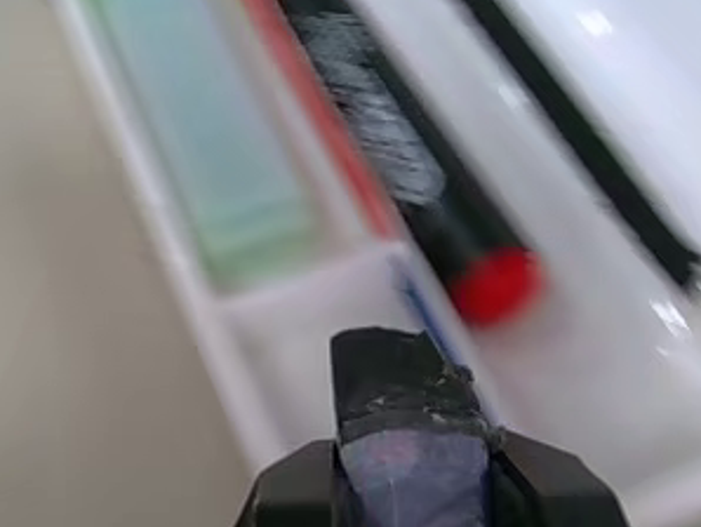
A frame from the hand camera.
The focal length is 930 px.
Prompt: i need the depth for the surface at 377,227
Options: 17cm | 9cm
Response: 17cm

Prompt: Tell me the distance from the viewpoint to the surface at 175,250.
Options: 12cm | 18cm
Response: 18cm

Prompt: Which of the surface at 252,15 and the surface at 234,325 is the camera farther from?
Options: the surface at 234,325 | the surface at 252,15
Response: the surface at 252,15

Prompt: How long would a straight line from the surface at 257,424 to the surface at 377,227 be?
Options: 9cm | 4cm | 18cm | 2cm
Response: 4cm

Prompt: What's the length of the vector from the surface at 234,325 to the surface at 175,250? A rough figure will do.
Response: 2cm.

